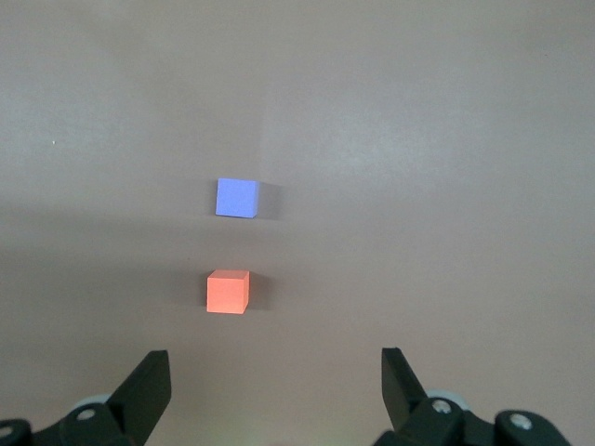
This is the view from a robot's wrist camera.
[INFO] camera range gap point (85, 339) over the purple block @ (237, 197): 10.6 cm
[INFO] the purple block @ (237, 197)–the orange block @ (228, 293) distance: 16.2 cm
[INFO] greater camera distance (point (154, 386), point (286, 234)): Point (286, 234)
